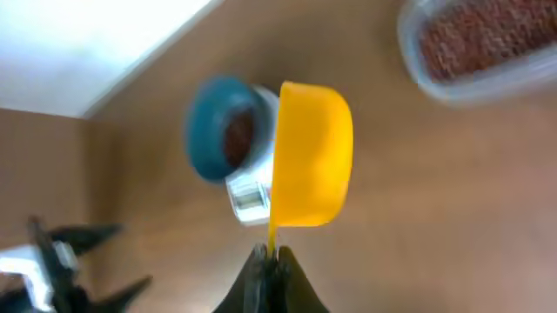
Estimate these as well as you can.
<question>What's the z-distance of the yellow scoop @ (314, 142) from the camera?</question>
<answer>Along the camera's viewing axis, the yellow scoop @ (314, 142) is 9.9 cm out.</answer>
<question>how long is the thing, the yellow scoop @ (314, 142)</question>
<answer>The overall length of the yellow scoop @ (314, 142) works out to 5.3 cm.</answer>
